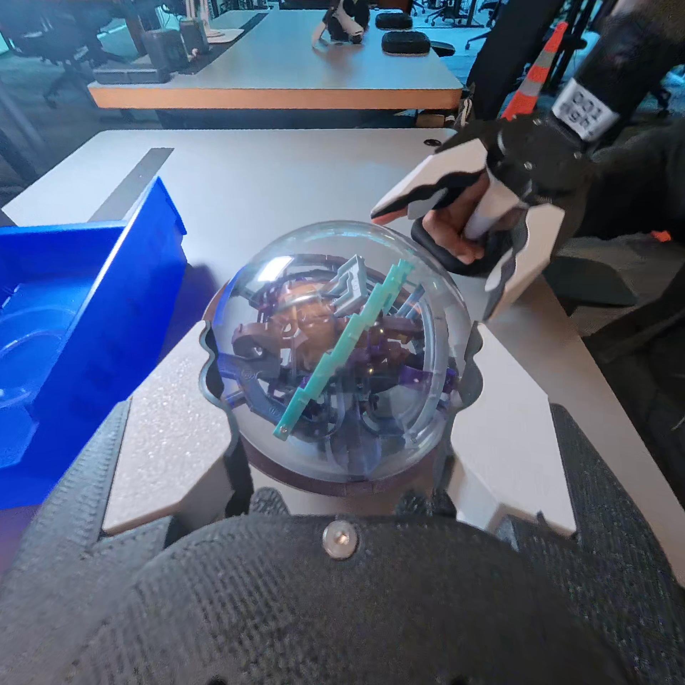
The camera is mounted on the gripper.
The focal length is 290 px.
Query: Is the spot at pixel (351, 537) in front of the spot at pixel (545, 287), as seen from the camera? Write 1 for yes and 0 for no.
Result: 1
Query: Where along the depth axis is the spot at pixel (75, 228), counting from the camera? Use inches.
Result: 12.4 inches
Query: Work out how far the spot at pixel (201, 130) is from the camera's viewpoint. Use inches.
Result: 24.0 inches
